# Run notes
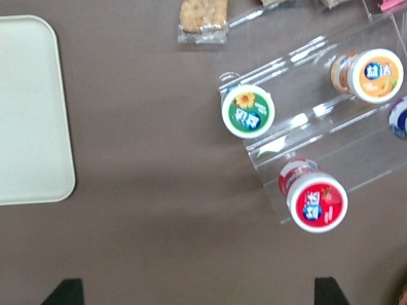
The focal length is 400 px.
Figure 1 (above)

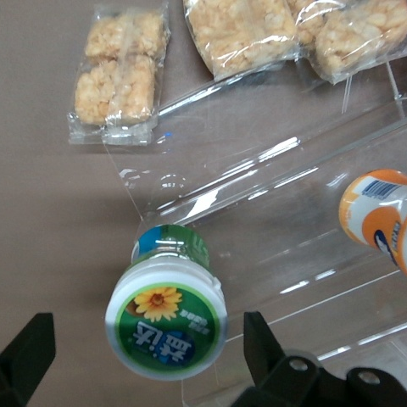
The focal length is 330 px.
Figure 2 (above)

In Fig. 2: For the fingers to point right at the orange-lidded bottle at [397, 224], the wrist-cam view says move up.
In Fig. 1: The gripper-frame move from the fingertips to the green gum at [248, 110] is 3.0 cm to the right, 5.7 cm up and 26.7 cm forward.
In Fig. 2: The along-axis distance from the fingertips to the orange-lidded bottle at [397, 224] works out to 0.7 cm.
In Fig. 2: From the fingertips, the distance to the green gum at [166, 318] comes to 1.6 cm.
